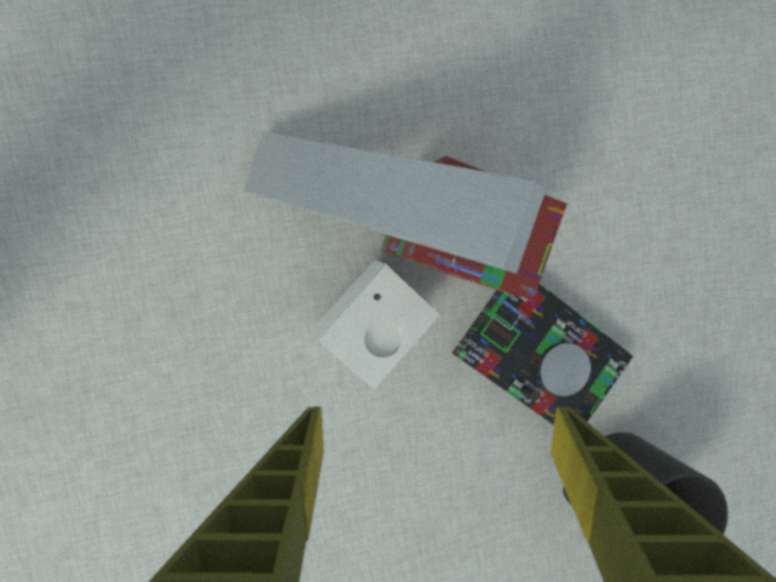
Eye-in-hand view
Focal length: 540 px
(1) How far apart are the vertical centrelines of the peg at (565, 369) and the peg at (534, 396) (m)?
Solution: 0.038
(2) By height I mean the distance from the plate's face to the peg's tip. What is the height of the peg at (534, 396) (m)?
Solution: 0.019
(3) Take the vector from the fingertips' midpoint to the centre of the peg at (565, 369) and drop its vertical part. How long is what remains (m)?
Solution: 0.193
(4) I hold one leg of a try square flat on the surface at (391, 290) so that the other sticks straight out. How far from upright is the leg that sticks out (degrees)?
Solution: 0
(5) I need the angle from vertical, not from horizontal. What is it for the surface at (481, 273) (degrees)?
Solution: 89
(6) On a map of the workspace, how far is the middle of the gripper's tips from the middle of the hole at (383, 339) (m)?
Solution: 0.026
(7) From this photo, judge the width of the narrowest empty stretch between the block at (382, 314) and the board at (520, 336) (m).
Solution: 0.046
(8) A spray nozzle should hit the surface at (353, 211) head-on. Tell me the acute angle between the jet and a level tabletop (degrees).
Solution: 42
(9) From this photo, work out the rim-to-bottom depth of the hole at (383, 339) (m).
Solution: 0.007
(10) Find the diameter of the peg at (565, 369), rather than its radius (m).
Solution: 0.046
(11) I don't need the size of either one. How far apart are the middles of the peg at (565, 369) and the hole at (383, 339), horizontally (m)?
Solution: 0.168
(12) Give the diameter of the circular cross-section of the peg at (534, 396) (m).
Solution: 0.009
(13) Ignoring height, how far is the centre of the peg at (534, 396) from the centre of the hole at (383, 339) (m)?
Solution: 0.142
